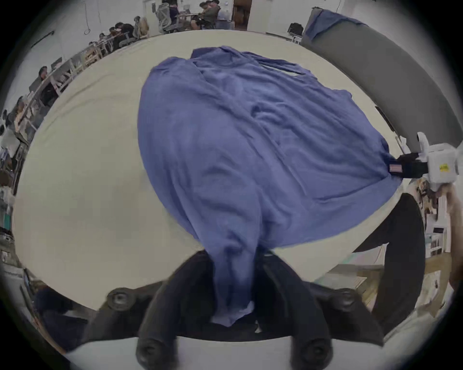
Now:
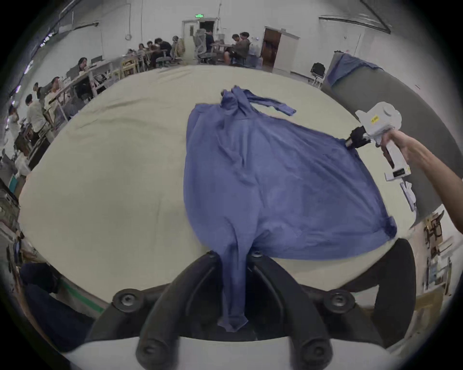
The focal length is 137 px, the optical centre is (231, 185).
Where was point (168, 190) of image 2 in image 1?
[121, 156]
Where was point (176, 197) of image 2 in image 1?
[129, 162]
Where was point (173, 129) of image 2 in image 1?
[131, 91]
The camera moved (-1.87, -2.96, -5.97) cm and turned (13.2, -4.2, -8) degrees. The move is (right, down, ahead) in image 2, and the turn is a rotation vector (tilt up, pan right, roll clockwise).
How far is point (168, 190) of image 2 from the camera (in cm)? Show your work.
In image 1: (121, 156)
Lens distortion: too large to triangulate
Depth by eye ~ 20.6 cm
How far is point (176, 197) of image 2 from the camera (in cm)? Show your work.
In image 1: (129, 162)
Lens distortion: too large to triangulate
Depth by eye ~ 20.1 cm
